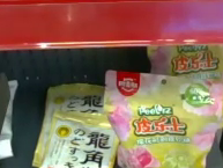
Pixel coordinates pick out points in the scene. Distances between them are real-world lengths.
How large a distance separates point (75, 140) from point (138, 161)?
13.1 cm

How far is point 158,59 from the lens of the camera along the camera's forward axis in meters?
0.662

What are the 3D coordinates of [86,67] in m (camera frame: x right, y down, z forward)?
(-0.050, -0.031, 0.760)

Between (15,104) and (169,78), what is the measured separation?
0.366 meters

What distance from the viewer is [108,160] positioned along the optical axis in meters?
0.648

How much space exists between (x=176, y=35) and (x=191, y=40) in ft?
0.042

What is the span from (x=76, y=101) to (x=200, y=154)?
0.900 ft

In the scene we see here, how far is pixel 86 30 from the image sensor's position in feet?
1.004

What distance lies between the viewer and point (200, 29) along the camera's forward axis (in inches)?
11.96

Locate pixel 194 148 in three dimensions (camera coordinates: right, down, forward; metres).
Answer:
(0.126, 0.098, 0.567)

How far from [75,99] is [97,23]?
45.8 cm

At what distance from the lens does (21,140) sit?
0.711 m

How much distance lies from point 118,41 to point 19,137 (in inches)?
18.34

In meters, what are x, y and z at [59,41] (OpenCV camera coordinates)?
(-0.042, -0.034, 0.308)

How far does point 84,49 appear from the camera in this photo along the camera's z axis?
2.393ft

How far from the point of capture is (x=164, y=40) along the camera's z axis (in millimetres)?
307

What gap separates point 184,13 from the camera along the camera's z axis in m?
0.300

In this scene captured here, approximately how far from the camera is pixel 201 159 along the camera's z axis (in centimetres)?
59.1
